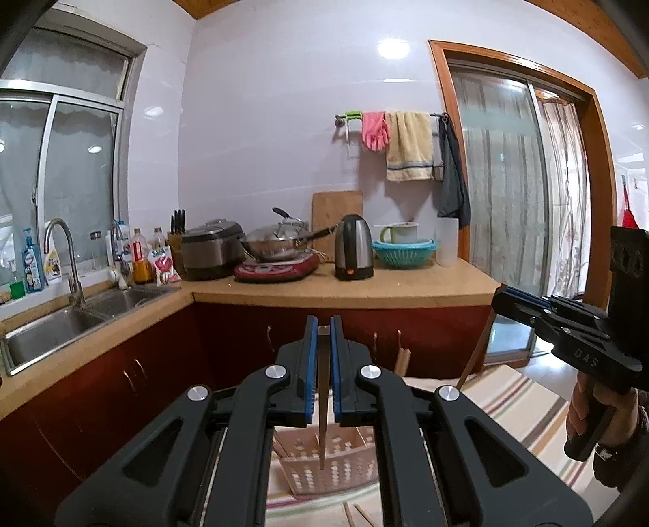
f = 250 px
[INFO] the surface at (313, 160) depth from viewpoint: 1247 millimeters
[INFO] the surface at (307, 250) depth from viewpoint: 1122 millimeters
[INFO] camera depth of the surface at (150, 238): 1074 millimeters
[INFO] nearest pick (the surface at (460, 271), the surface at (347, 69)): The surface at (460, 271)
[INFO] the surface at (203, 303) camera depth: 876 millimeters
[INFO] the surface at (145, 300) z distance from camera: 753 millimeters
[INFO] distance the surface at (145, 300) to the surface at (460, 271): 1247 millimeters
